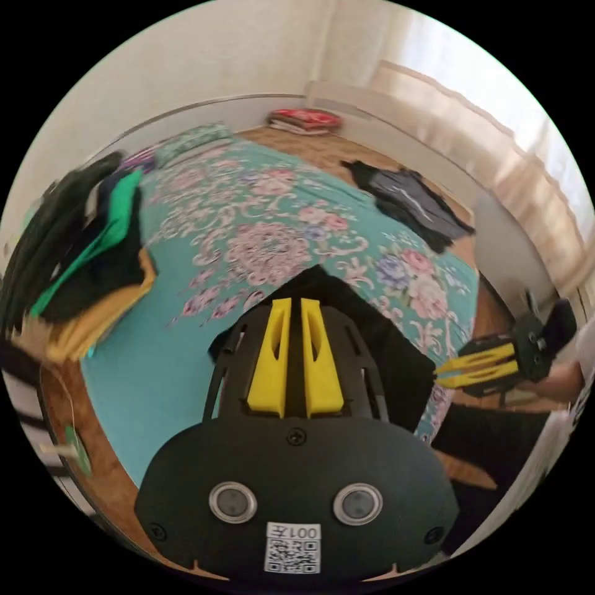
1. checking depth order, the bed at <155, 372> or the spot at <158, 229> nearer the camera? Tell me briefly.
The closer one is the bed at <155, 372>.
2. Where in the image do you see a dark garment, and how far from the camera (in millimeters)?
<409, 201>, 765 millimeters
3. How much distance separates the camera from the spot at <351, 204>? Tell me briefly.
It's 668 millimeters away.
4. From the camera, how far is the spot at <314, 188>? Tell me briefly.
Roughly 694 millimeters from the viewpoint.
